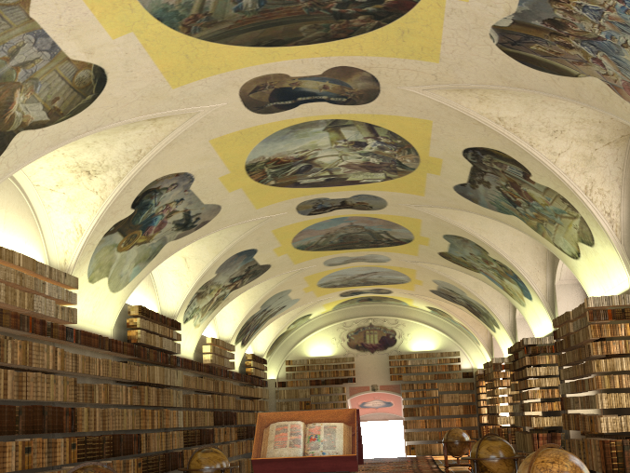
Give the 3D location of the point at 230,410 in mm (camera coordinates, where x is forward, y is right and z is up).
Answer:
(32446, -3371, -6906)

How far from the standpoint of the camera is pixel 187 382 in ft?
78.4

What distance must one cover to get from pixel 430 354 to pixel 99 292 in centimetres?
2424

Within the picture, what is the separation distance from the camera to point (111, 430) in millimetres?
18850

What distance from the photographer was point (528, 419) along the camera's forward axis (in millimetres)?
22910

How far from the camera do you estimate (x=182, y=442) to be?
22.9 m

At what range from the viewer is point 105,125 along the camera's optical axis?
1343 centimetres

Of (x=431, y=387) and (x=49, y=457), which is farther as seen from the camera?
(x=431, y=387)

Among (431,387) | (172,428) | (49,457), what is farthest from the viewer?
(431,387)

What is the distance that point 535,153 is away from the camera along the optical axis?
15028 mm

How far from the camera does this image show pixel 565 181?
15234 mm

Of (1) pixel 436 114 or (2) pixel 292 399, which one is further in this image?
(2) pixel 292 399

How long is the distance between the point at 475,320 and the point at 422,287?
509 cm

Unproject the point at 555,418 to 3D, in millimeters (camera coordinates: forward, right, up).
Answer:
(22133, 6436, -4885)

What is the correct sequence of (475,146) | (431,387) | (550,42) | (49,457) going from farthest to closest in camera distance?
1. (431,387)
2. (475,146)
3. (49,457)
4. (550,42)

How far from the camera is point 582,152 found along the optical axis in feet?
48.9

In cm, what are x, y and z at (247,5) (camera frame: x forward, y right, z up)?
(1143, -93, 316)

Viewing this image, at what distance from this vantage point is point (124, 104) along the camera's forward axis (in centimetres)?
1315

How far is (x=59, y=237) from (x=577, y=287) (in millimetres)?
13993

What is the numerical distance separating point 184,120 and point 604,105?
696cm

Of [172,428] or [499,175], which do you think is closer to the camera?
[499,175]

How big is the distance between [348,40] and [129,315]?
33.4 feet

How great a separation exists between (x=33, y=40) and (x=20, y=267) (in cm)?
455
